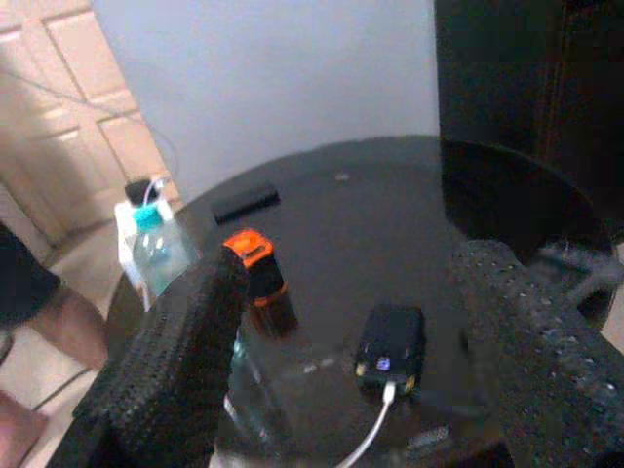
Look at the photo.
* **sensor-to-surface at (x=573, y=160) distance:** 89.4cm
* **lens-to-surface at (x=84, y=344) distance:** 102.2cm
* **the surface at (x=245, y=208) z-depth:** 81.3cm
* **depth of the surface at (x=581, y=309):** 45.0cm
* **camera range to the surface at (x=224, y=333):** 8.5cm
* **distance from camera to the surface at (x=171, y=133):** 103.3cm
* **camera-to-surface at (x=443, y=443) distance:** 36.3cm
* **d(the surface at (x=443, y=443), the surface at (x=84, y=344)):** 97.5cm
